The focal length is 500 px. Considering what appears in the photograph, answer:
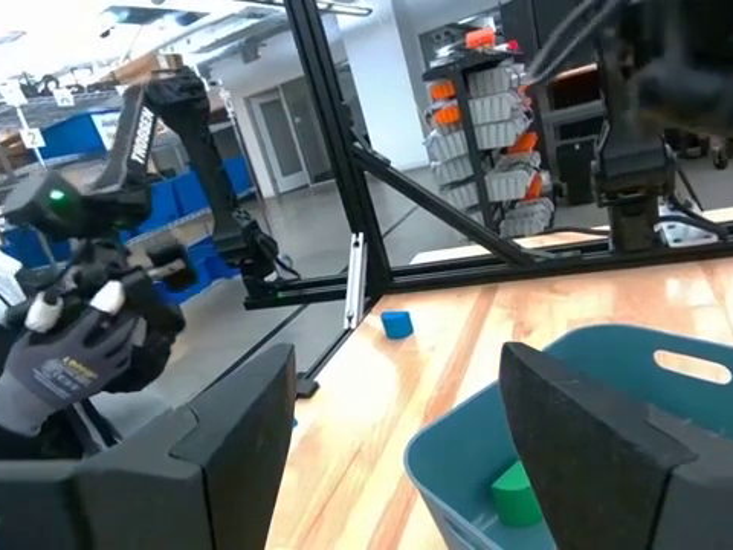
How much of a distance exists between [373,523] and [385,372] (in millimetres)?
208

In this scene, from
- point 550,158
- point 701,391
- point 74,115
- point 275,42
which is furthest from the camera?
point 275,42

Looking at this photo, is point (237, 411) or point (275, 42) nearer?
point (237, 411)

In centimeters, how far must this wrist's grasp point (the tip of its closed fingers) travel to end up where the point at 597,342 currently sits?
29.8

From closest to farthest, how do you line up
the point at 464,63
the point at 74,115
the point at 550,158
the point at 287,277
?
the point at 287,277, the point at 464,63, the point at 74,115, the point at 550,158

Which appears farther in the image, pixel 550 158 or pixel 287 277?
pixel 550 158

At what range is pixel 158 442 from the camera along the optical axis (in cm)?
6.2

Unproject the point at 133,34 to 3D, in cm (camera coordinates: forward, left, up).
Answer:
(387.6, 186.1, 192.1)

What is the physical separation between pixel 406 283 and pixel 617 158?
317mm

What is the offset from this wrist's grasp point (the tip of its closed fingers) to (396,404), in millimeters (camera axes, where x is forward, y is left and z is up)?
(369, -22, -105)

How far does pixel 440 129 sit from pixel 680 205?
1973 mm

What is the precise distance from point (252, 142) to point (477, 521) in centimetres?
450.7

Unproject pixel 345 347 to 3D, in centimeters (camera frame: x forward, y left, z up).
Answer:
(62.5, 2.6, -9.2)

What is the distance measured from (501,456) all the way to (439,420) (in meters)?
0.060

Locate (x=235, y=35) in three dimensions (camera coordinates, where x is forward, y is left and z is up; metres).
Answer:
(4.189, 1.117, 2.041)

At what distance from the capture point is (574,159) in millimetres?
3387

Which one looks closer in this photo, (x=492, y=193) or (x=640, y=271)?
(x=640, y=271)

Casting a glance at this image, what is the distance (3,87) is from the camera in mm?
2575

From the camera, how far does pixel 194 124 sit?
634 millimetres

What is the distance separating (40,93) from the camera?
263.3cm

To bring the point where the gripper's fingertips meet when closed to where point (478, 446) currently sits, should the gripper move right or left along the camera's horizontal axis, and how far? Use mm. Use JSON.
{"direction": "right", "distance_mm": 66}

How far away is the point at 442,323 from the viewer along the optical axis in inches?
24.19

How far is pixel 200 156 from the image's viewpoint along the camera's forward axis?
0.669m

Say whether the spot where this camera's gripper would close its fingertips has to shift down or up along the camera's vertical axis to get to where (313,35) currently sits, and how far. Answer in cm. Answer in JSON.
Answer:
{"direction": "up", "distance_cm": 33.4}

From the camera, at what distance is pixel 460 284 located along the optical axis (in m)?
0.705

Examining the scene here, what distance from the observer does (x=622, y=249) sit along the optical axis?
619 mm

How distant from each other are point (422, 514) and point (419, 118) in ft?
15.340
